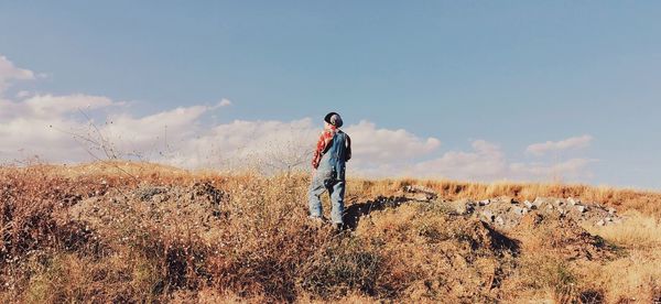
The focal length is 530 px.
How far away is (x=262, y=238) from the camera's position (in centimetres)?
772

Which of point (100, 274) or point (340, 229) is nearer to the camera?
point (100, 274)

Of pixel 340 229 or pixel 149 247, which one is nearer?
pixel 149 247

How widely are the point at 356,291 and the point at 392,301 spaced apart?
1.80 feet

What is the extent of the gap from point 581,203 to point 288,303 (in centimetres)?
1188

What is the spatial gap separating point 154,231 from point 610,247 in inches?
364

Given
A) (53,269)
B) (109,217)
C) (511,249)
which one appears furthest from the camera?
(511,249)

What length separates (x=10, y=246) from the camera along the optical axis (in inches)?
314

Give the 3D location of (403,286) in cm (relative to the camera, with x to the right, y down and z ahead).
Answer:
(111, 204, 807)

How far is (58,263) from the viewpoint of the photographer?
7164mm

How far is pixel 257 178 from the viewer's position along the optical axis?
9.54 meters

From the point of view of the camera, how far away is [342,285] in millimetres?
7625

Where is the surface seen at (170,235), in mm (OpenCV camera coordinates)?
(-2293, 1190, 7633)

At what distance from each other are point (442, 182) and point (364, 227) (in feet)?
29.3

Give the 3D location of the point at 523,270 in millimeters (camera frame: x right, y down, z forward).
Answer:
(3207, 1964, 8852)

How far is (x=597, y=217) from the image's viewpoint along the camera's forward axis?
1513 centimetres

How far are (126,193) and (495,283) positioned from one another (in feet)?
22.3

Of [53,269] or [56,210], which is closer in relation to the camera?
[53,269]

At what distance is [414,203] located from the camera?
1064 cm

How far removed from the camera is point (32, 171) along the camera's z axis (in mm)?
10141

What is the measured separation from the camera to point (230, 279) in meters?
7.35

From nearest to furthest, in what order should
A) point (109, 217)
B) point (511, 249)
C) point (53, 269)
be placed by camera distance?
point (53, 269) < point (109, 217) < point (511, 249)

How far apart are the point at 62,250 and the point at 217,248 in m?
2.31
